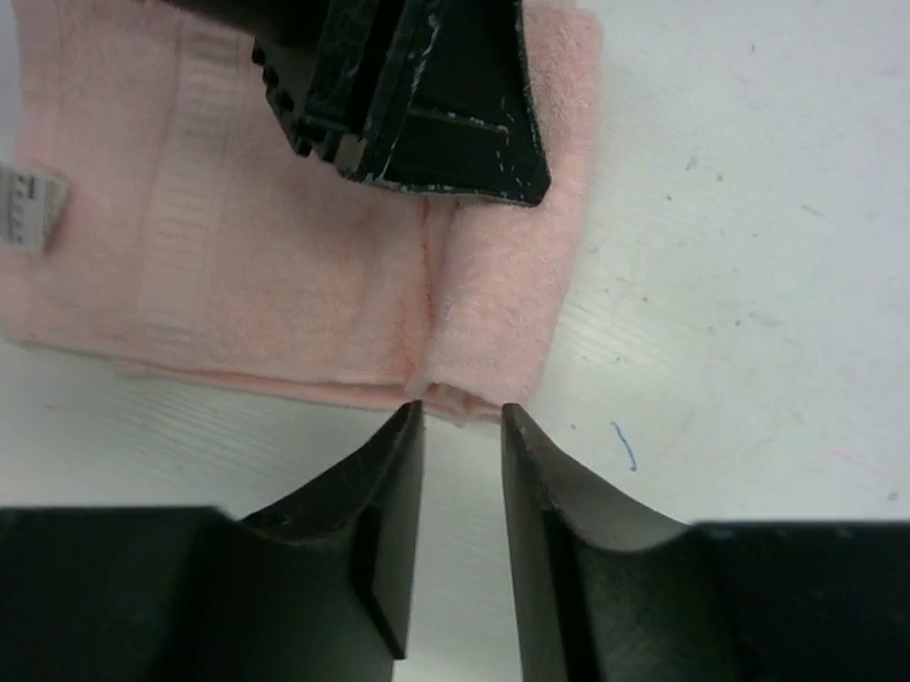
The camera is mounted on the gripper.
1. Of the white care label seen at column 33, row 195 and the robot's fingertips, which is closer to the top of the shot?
the white care label seen at column 33, row 195
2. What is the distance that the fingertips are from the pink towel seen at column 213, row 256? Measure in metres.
0.139
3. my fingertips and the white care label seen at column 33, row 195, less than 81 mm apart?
no
